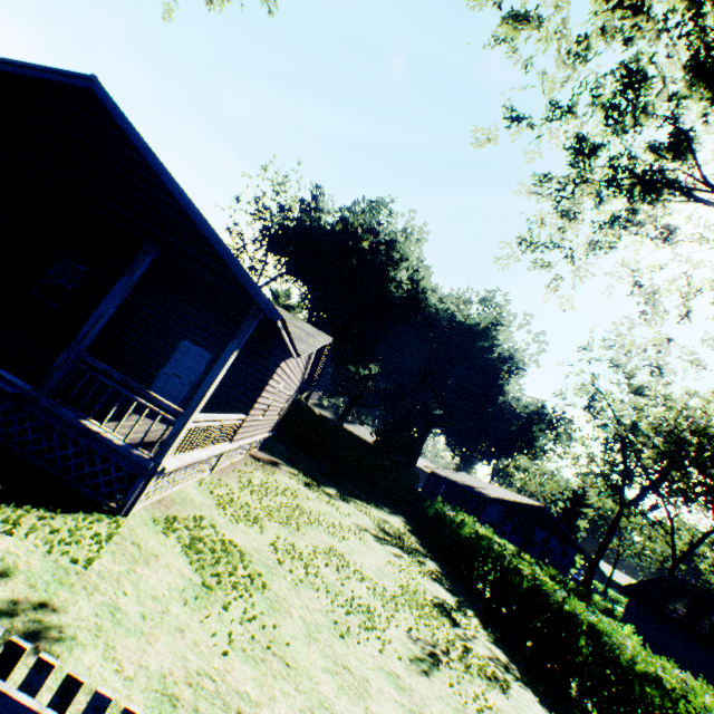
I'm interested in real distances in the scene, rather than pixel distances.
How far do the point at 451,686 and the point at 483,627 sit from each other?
5.79m

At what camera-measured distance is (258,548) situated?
8.18m

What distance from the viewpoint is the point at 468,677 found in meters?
7.88

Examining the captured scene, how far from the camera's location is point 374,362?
5259cm

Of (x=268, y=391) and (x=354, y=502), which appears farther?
(x=354, y=502)

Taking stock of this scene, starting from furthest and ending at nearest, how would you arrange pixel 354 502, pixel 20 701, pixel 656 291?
pixel 354 502 → pixel 656 291 → pixel 20 701

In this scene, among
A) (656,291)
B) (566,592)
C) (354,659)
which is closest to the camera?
(354,659)

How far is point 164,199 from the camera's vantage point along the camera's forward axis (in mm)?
7344

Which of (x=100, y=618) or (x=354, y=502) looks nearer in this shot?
(x=100, y=618)

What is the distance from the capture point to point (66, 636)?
3.76 meters

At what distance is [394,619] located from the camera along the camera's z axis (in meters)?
8.60

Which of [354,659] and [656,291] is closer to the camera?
[354,659]

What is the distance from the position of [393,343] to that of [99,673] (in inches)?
1482

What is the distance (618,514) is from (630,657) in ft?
117

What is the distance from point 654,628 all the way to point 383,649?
2262 cm

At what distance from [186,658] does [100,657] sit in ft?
3.23

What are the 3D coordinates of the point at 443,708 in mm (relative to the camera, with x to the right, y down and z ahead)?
(1517, 6178, 6266)

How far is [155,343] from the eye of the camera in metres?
11.7

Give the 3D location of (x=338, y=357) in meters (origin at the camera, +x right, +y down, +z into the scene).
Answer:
(-3.06, 0.09, 59.25)

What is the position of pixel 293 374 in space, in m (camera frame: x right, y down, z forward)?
(-2.85, 0.78, 16.14)

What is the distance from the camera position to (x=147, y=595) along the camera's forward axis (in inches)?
195

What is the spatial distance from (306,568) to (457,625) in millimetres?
5621

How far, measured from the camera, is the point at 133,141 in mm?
6934
